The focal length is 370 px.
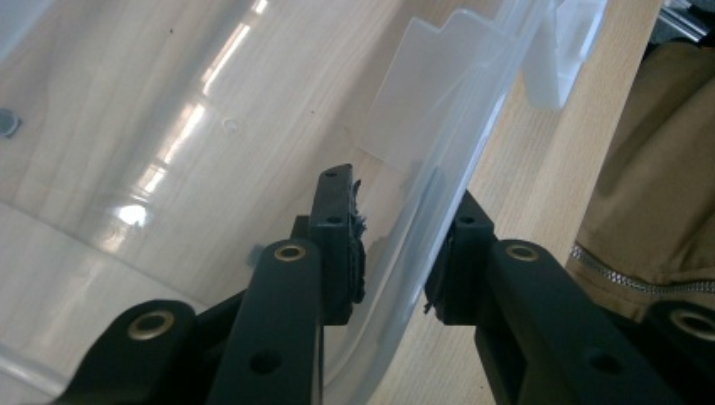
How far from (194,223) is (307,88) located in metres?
0.079

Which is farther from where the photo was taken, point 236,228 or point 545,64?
point 236,228

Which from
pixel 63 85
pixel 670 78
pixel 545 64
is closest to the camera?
pixel 545 64

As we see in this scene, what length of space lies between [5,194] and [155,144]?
0.198 feet

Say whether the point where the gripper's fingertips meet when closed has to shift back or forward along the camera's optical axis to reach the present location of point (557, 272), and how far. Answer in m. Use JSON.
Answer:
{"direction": "back", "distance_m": 0.038}

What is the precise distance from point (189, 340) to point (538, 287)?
60 millimetres

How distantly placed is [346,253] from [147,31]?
15.3 centimetres

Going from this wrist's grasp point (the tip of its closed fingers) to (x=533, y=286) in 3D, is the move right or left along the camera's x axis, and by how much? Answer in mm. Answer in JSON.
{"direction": "right", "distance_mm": 27}

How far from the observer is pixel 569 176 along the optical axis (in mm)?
183

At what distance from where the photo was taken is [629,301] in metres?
0.197

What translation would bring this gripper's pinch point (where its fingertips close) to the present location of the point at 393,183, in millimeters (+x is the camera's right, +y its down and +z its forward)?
(12, -4, 62)

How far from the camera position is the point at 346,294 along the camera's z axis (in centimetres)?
8.6

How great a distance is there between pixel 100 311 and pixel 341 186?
11.9 cm

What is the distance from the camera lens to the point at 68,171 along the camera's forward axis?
15.2cm

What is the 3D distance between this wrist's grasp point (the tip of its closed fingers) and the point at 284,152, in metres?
0.071

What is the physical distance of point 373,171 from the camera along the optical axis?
0.170m

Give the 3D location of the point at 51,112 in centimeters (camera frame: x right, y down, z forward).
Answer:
(-13.1, -3.9, 15.5)

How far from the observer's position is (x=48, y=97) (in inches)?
6.12

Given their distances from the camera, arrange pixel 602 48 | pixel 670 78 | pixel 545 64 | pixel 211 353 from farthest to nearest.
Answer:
pixel 670 78 > pixel 602 48 > pixel 545 64 > pixel 211 353

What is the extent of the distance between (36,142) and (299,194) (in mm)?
111

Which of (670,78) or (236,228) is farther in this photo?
(670,78)

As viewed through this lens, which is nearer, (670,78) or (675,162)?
(675,162)

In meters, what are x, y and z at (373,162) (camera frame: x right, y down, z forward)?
(0.007, -0.019, 0.170)

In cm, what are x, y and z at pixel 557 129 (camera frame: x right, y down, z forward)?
(10.2, -3.8, 18.6)

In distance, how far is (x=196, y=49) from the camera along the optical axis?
0.548ft

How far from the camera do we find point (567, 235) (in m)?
0.178

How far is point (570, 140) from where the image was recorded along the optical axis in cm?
18.6
